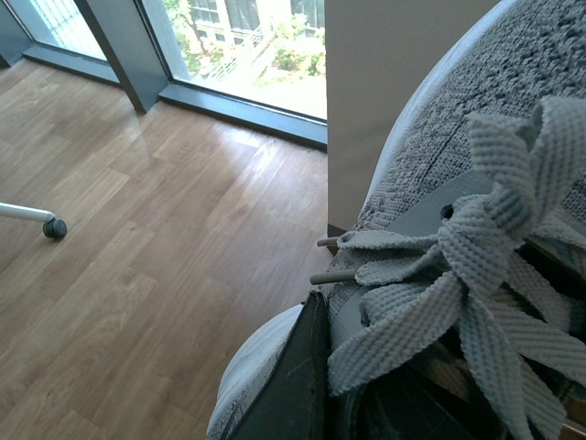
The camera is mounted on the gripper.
Operator: Can you tell how far the point at <168, 283> is from the camera? Use m. Leave out the unit.
Robot: 0.957
Operator: Can you tell how far the point at <230, 159> is from the camera? Use m. Leave out the unit.
Robot: 1.197
Operator: Can you tell how far the point at <164, 283> is from the camera? Use m. Leave out the unit.
Robot: 0.959
Operator: Can you tell how far the point at <296, 296> is from the camera? Use m. Leave out the unit.
Robot: 0.893
Operator: Can you tell how far the point at <515, 71> is from the camera? Use m. Leave out the unit.
Robot: 0.098
Operator: Can you tell how far the point at <390, 390> is from the camera? Use m. Leave out the unit.
Robot: 0.062
Operator: Please estimate how far the point at <557, 317> lies from the point at <390, 390>. Use m. Leave out the unit.
Robot: 0.047
Operator: Work out how far the point at <557, 317> is from the camera's viewpoint. Use m. Leave out the unit.
Robot: 0.081
